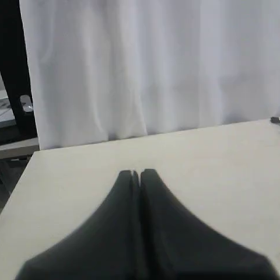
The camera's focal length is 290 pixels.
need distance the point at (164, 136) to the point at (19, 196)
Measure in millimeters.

Approximately 347 mm.

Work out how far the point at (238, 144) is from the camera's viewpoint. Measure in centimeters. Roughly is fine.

Estimated at 63 cm.

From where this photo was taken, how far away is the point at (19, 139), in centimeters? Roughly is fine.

I'd estimate 77 cm.

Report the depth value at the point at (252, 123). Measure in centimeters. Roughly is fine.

About 72 cm.

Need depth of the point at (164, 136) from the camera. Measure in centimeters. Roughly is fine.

About 70 cm from the camera.

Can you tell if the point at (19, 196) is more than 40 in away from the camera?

nope

